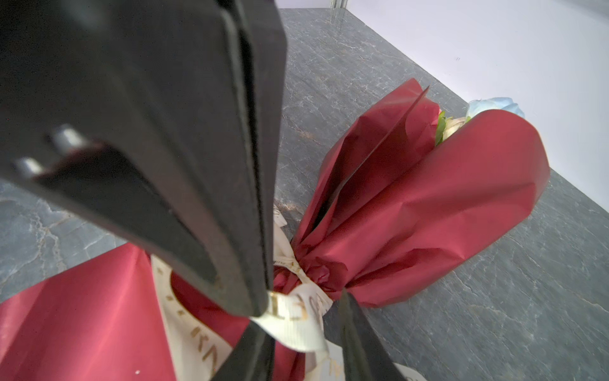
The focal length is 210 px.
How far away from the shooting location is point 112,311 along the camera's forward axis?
11.2 cm

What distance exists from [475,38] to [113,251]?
614 mm

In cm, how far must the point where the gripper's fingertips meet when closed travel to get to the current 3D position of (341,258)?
6.0

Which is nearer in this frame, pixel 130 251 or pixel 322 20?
pixel 130 251

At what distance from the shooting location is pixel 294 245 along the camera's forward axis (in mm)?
166

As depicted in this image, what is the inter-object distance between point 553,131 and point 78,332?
23.96 inches

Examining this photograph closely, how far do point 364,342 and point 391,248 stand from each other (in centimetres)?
11.9

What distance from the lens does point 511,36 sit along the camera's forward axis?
37.8 centimetres

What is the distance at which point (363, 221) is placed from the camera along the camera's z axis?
6.02 inches

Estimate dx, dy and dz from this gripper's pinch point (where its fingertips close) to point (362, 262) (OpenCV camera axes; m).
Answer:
(0.040, 0.003, 0.059)

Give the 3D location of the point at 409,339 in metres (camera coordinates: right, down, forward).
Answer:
(0.088, 0.126, 0.184)

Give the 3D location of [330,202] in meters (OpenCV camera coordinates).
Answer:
(0.017, 0.014, 0.159)

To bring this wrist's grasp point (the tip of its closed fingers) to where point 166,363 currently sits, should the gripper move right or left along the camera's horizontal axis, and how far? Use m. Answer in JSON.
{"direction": "left", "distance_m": 0.066}

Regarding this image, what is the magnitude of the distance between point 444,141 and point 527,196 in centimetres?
8.7

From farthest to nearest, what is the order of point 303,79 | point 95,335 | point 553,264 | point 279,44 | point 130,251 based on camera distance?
point 303,79 > point 553,264 > point 130,251 > point 95,335 > point 279,44

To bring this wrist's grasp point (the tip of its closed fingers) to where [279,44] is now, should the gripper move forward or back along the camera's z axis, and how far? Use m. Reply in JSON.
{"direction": "back", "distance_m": 0.043}

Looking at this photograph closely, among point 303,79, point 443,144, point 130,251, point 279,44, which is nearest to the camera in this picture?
point 279,44

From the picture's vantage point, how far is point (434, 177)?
0.157 m

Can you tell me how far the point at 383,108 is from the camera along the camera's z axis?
0.214 m

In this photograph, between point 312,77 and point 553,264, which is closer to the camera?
point 553,264

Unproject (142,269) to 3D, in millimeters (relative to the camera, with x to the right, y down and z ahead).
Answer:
(-98, 48, 126)

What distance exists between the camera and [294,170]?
266mm

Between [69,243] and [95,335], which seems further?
[69,243]

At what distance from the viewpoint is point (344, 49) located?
1.570 feet

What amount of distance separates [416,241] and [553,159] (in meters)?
0.390

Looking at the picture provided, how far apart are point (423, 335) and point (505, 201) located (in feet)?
0.421

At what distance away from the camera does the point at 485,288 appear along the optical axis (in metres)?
0.220
